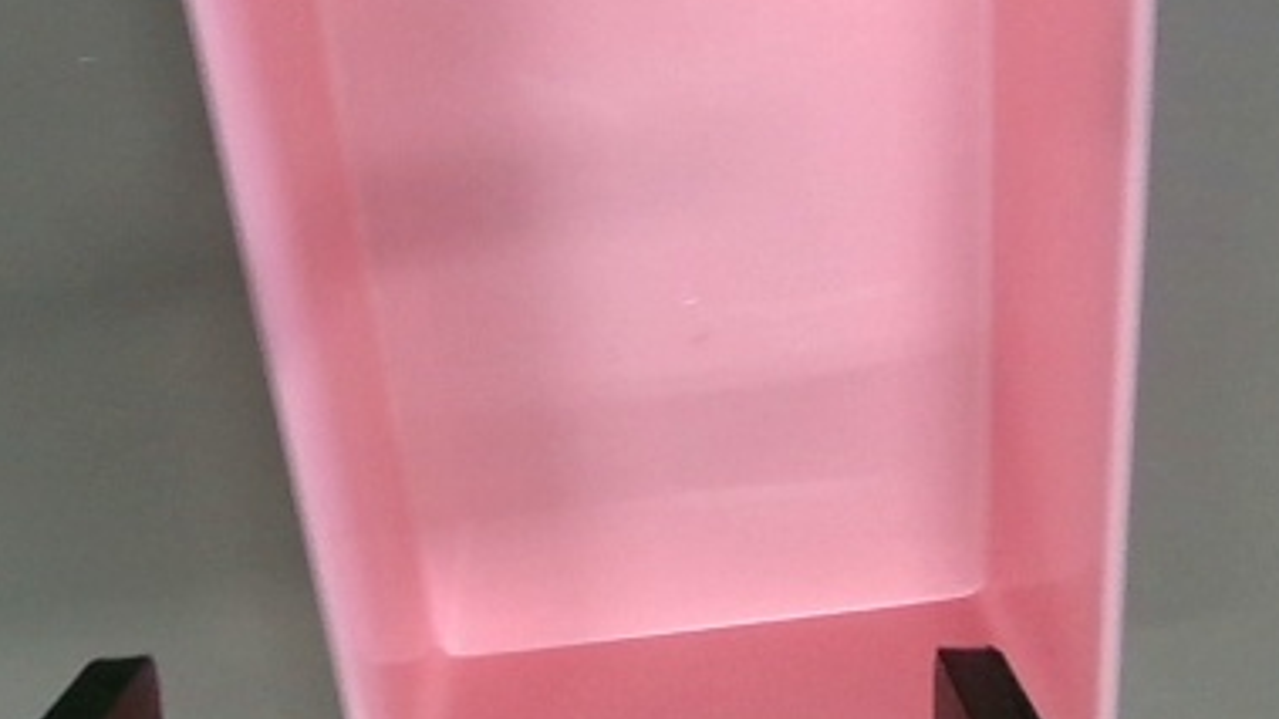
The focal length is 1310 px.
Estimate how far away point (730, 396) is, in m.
0.478
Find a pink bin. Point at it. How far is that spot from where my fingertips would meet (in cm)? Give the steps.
Where the fingertips would meet: pixel (548, 673), depth ≈ 16.4 cm
Pink bin: pixel (700, 362), depth ≈ 47.3 cm
Forward = object depth - fingertip depth = 47.3 - 16.4 = 30.9 cm
Right of the fingertips ≈ 3.4 cm
Down from the fingertips ≈ 0.0 cm
Total distance = √(forward² + right² + down²) = √(30.9² + 3.4² + 0.0²) = 31.1 cm
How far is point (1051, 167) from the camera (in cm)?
40.3
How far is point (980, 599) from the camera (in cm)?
51.6
